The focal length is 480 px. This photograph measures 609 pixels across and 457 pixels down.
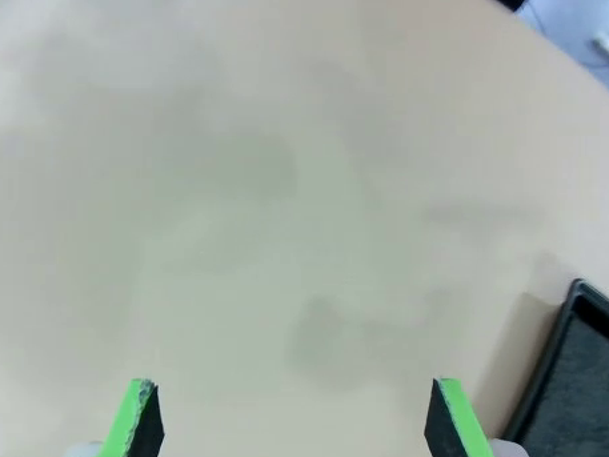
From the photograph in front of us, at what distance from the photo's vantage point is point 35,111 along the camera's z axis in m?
0.31

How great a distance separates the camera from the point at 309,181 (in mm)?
318

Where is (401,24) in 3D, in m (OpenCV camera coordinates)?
(0.078, -0.162, 0.353)

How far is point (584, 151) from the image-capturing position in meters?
0.34

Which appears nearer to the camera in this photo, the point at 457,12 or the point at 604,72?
the point at 457,12

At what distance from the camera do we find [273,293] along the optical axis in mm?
300

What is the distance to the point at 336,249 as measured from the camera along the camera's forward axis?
0.31m

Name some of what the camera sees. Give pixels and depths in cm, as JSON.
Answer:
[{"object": "shallow black tray", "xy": [600, 377], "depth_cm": 29.5}]

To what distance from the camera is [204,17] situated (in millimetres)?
341

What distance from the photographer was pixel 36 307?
0.937ft

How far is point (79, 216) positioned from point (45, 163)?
5.1 cm

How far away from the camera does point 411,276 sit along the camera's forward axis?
0.31 m

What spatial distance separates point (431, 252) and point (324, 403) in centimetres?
12.1

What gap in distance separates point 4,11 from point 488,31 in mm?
415

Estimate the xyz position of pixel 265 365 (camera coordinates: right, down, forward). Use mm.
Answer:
(-24, 85, 290)

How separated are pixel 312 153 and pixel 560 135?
20.3cm

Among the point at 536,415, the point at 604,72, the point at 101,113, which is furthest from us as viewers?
the point at 604,72

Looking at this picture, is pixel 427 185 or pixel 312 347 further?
pixel 427 185
